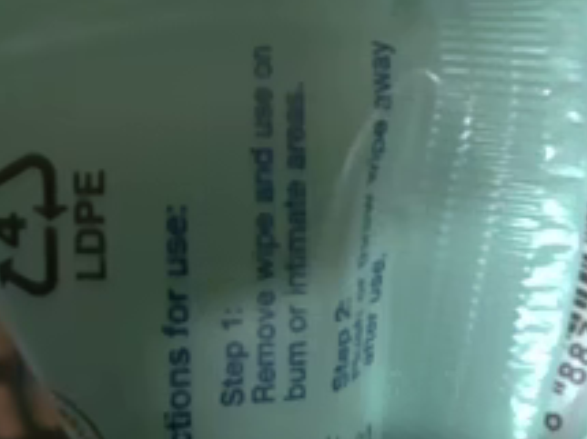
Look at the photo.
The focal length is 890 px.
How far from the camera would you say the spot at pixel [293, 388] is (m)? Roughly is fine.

0.07 metres.

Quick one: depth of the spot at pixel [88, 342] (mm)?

69 millimetres.

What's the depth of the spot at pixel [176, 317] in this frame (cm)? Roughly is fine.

7 centimetres.

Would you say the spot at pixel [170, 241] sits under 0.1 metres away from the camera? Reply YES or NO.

YES.

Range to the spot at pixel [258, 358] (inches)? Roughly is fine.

3 inches.

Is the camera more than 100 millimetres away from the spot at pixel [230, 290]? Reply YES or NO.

NO.

